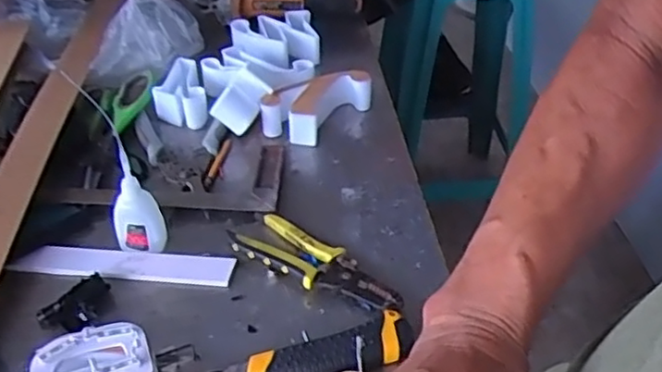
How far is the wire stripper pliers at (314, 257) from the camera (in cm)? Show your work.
Edge pixels: (231, 230), (387, 309)
Real span parallel to the image plane ≈ 15.8 cm
Span in the image = √((387 − 231)² + (309 − 230)²) = 175 px
Focal length ≈ 660 px
Distance from the camera = focal length × real span / span in the image = 660 × 15.8 / 175 = 59.6 cm
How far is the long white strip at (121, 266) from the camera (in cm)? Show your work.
Edge pixels: (20, 258), (232, 274)
Real span parallel to the image plane ≈ 19.4 cm
Span in the image = √((232 − 20)² + (274 − 258)²) = 213 px
Distance from the camera = focal length × real span / span in the image = 660 × 19.4 / 213 = 60.1 cm
